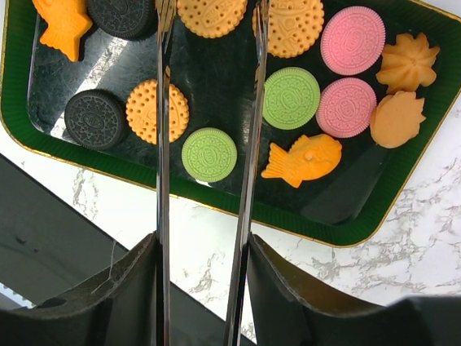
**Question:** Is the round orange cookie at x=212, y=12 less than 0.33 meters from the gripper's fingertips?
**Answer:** yes

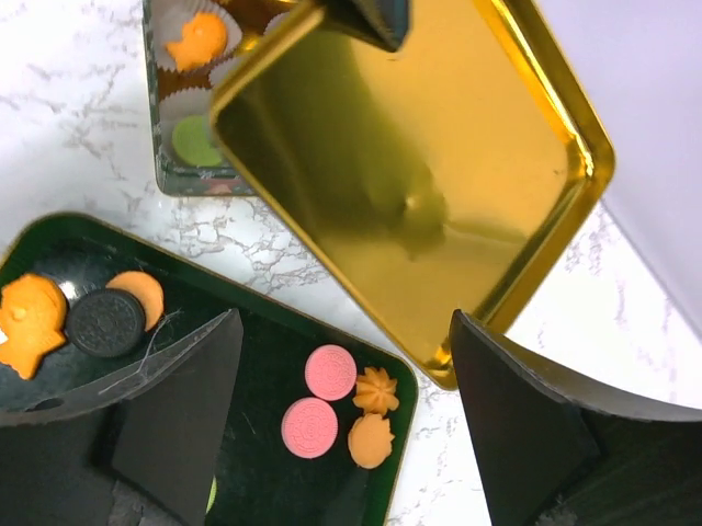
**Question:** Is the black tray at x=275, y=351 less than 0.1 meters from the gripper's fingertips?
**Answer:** no

